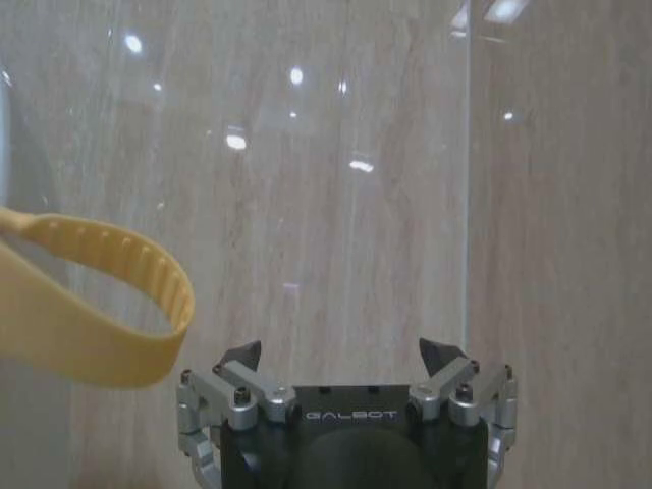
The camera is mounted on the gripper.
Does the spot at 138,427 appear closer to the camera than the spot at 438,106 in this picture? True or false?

true

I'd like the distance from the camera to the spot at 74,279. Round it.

0.40m

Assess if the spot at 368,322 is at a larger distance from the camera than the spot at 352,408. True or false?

true

